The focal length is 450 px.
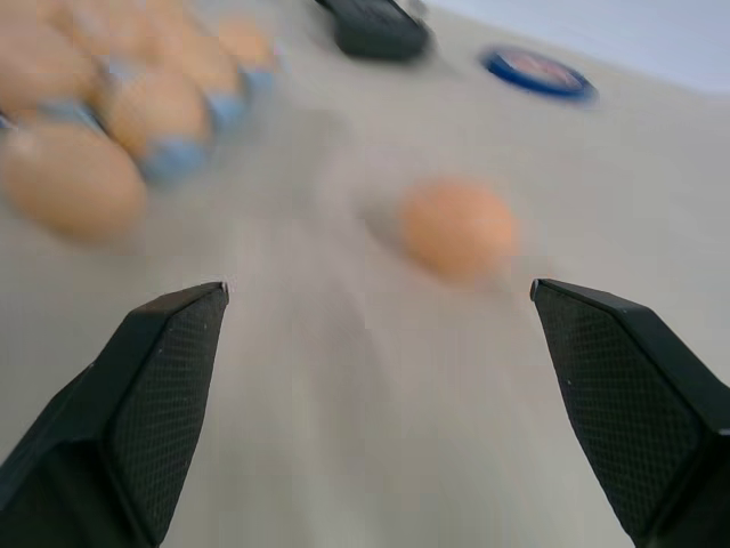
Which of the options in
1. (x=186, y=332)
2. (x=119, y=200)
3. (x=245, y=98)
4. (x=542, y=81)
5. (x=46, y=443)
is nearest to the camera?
(x=46, y=443)

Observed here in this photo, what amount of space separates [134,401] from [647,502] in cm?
7.4

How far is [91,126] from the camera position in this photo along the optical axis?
0.180 metres

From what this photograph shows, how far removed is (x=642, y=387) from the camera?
0.217ft

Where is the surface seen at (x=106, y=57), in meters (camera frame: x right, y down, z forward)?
(-0.121, -0.103, 0.215)

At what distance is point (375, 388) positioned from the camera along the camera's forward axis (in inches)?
6.04

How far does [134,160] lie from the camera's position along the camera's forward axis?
0.191 m

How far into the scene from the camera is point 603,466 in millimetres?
75

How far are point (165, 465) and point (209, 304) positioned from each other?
0.107 feet

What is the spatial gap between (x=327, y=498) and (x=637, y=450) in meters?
0.082

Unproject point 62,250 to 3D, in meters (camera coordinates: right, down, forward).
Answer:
(-0.121, -0.009, 0.182)

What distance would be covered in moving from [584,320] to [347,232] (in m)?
0.147

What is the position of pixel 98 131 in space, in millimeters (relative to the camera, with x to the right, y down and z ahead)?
(-103, -55, 178)

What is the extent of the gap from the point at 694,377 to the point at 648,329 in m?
0.010

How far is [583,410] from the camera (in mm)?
82

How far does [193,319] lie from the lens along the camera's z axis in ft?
0.270

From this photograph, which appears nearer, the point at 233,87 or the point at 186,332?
the point at 186,332

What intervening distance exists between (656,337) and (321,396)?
10.2 centimetres

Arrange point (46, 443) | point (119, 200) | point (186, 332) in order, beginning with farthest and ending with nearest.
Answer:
point (119, 200)
point (186, 332)
point (46, 443)

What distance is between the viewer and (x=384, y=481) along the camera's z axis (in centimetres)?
12.9

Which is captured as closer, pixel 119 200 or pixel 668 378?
pixel 668 378

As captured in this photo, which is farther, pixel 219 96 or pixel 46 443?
pixel 219 96

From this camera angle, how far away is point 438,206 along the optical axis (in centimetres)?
19.1
